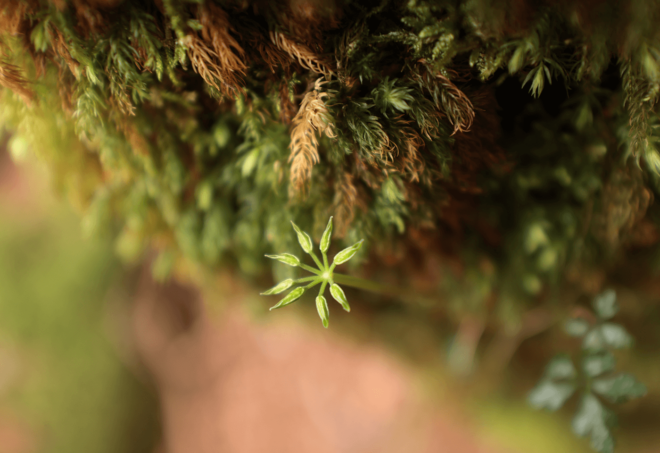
the plant stem located at column 367, row 284 z distance from camera (inches) = 4.2
the dried brown leaf tip located at column 307, row 135 width (inches) = 0.4
the green plant sprout located at column 319, row 272 width across (inches) = 0.8
